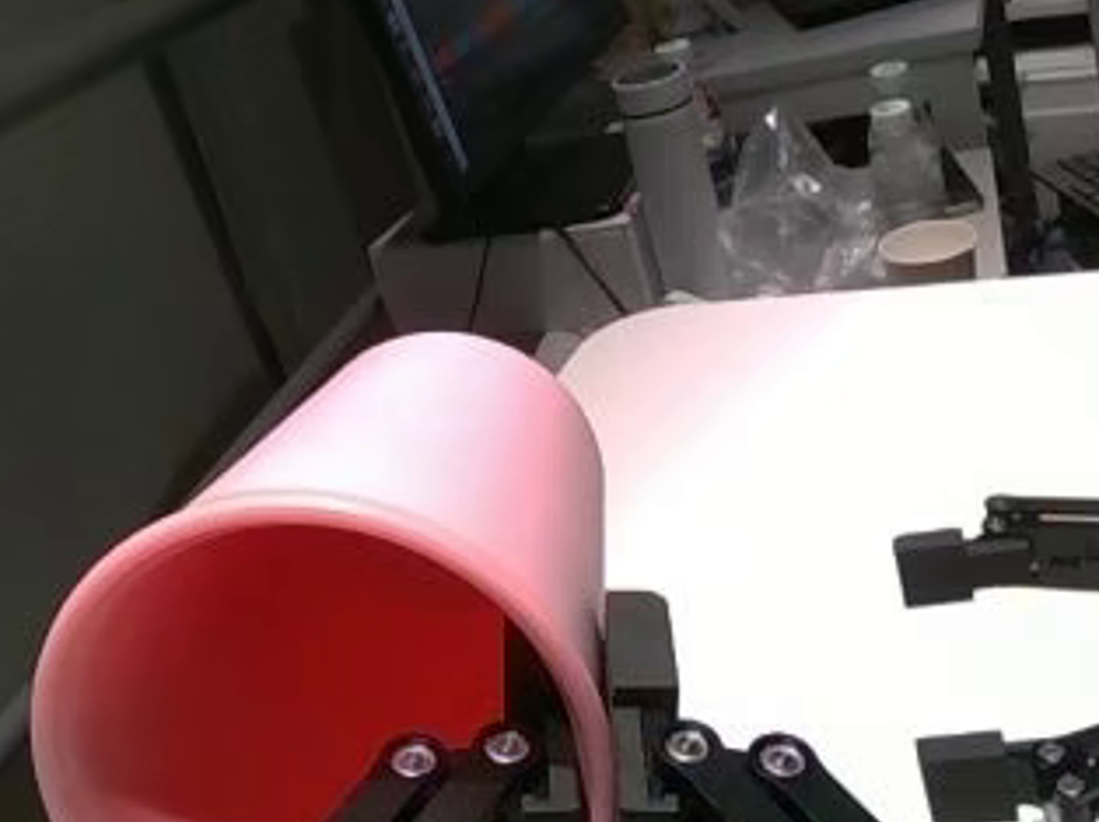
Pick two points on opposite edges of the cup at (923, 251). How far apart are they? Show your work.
Actual size ≈ 7.0 cm
Edges: (880, 251), (974, 251)
Size in the image = 974 - 880 = 94 px
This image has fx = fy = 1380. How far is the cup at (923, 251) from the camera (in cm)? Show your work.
Depth = focal length × actual size / size in the image = 1380 × 7.0 / 94 = 102.8 cm
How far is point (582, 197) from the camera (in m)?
1.266
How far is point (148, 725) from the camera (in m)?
0.176
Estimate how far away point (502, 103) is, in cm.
116.9
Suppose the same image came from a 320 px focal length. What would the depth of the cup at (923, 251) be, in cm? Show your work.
Depth = focal length × actual size / size in the image = 320 × 7.0 / 94 = 23.8 cm
